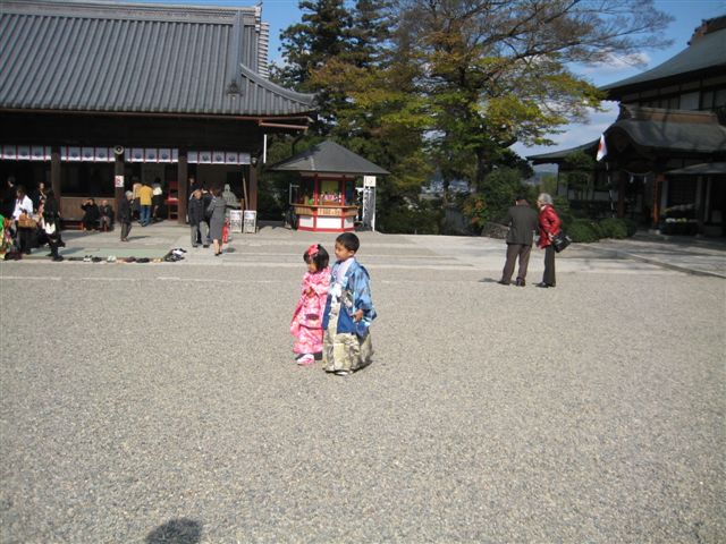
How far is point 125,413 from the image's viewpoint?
5664 millimetres

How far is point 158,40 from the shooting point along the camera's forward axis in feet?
87.9

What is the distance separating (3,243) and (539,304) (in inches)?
442

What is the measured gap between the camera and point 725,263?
18.2m

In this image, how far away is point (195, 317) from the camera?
31.9 feet

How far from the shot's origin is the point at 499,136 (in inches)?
1148

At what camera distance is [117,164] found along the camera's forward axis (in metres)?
24.4

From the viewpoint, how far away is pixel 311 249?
725 cm

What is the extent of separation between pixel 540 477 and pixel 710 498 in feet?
3.27

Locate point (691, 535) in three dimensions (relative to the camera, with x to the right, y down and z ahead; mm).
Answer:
(1776, 1426, 3967)

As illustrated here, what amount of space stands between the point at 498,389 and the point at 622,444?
151 cm

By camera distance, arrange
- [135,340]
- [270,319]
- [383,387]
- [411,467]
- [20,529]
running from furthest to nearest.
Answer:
[270,319]
[135,340]
[383,387]
[411,467]
[20,529]

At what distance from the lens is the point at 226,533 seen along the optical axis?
3.83 m

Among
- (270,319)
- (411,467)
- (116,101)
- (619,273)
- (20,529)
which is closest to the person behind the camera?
(20,529)

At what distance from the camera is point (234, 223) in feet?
81.8

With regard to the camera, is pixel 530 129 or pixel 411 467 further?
pixel 530 129

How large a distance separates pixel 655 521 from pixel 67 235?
20917 millimetres

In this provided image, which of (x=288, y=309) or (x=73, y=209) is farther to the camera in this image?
(x=73, y=209)

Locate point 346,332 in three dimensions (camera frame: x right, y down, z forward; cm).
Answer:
(-16, 58, 697)

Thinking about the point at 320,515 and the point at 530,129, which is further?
the point at 530,129

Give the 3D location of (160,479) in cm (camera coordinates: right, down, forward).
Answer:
(-122, 126, 443)

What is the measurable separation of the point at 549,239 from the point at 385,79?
1876 centimetres

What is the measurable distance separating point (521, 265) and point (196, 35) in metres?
18.3
